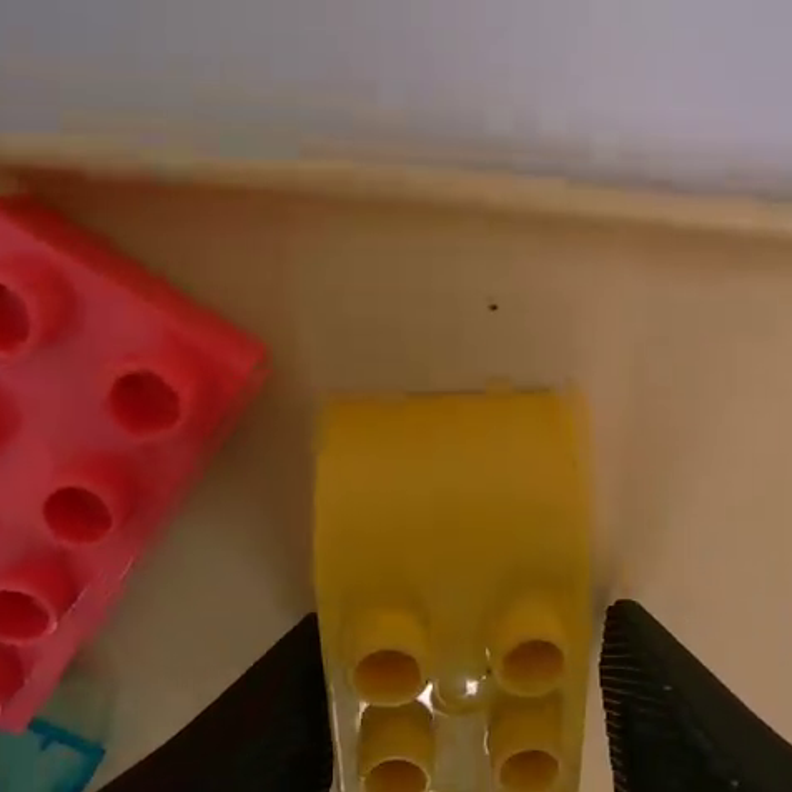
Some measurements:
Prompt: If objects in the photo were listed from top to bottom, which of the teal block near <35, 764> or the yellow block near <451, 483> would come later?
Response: The teal block.

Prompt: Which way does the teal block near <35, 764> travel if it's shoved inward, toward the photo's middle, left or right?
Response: Right.

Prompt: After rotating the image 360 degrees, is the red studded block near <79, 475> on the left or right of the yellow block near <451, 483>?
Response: Left.

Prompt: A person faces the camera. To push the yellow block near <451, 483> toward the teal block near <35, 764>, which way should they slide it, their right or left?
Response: Right.

